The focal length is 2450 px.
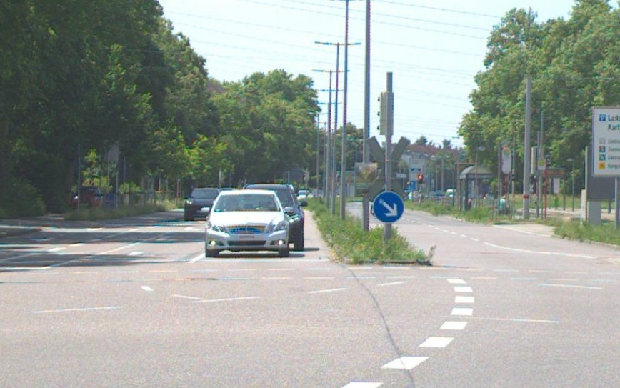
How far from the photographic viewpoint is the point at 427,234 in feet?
151

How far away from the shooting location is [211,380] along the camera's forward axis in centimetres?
1883

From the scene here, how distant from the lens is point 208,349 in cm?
2219

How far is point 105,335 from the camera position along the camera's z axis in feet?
79.8

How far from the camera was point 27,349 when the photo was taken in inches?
869

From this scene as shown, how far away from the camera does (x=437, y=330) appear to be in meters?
25.7

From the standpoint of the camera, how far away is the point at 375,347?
893 inches

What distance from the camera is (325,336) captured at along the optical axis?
24470 millimetres
